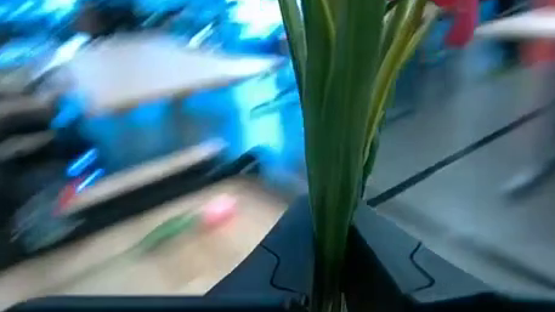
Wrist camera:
I want to know how far the surface at (408, 137) is from the surface at (237, 72). ~167.0 centimetres
Length of the straight line joining the surface at (340, 298) and the surface at (553, 267)? ~188.3 centimetres
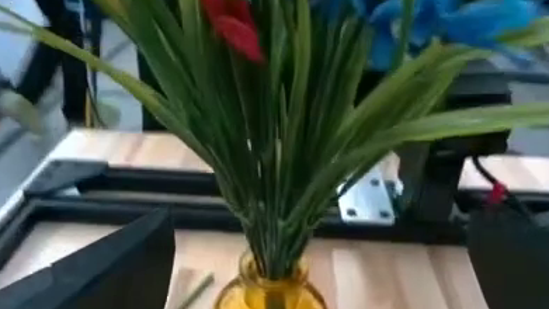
I want to know how far the surface at (195, 165) is from the surface at (139, 278). ~44.0 centimetres
Length of the straight line joining the surface at (170, 136) and the surface at (372, 240)? ~29.0 centimetres
